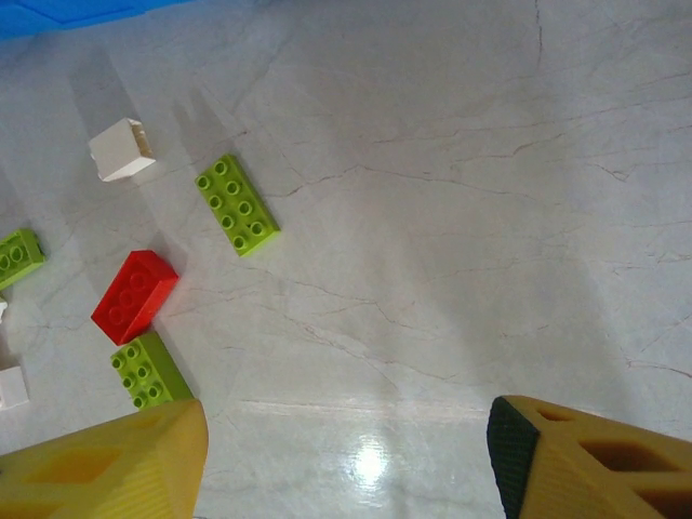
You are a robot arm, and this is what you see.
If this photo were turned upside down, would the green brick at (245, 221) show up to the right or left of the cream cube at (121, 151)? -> Left.
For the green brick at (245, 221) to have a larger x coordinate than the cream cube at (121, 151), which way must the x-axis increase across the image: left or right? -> Right.
